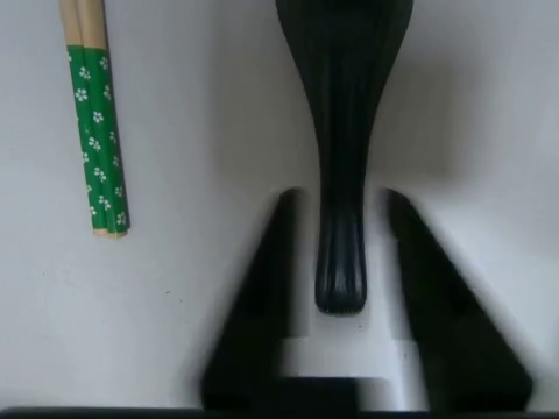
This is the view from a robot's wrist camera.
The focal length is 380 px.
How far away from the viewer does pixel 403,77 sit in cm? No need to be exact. 14
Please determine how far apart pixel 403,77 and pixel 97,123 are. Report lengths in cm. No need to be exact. 12
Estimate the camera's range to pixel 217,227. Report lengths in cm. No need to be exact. 17
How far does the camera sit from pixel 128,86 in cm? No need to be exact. 16
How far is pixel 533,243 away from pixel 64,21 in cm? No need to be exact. 21
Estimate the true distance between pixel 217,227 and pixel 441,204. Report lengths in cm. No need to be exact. 10
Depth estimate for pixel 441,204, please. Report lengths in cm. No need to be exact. 16
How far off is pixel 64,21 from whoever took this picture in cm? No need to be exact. 15
